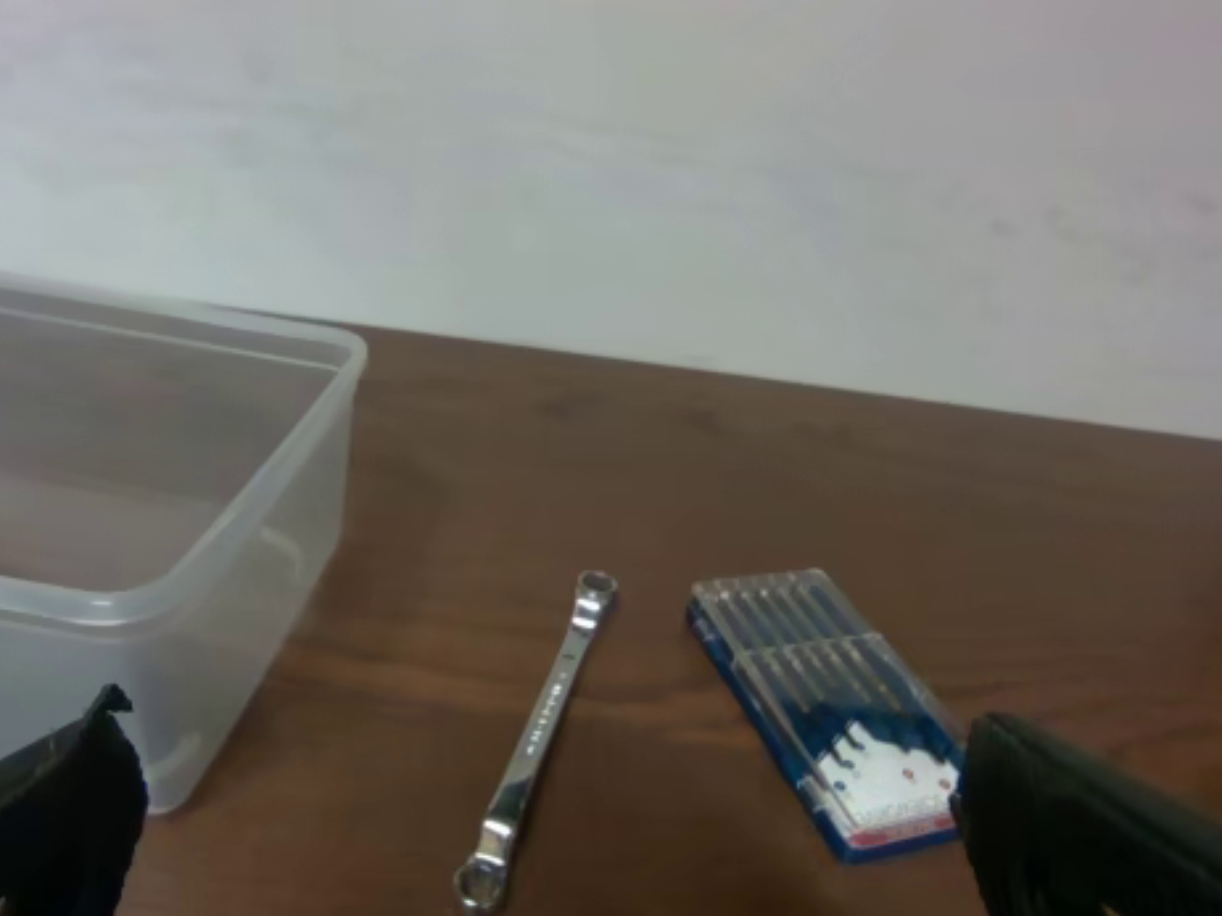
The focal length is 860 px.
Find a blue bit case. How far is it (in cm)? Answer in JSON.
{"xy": [822, 706], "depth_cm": 33.5}
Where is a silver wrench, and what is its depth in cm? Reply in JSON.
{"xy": [537, 740], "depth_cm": 31.3}
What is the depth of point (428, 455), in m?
0.481
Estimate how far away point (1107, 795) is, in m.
0.073
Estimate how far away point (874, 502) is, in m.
0.493
